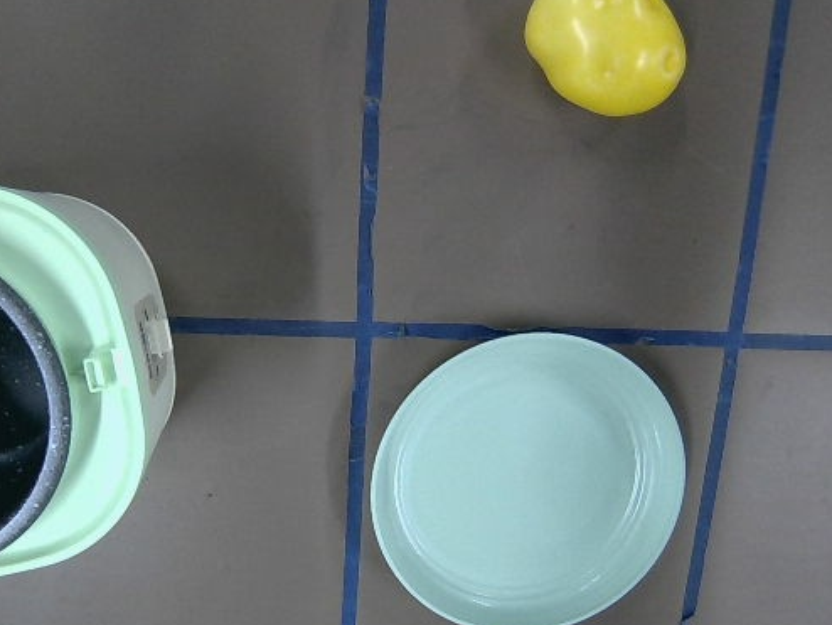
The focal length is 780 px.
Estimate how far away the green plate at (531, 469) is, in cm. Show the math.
Real size ≈ 20.4 cm
Opposite edges: (371, 483), (684, 483)
Size in pixels = 684 - 371 = 313 px
Distance = focal length · real size / size in pixels = 780 · 20.4 / 313 = 50.8 cm
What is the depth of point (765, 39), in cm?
45.8
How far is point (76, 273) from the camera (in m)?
0.296
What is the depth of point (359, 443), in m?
0.500
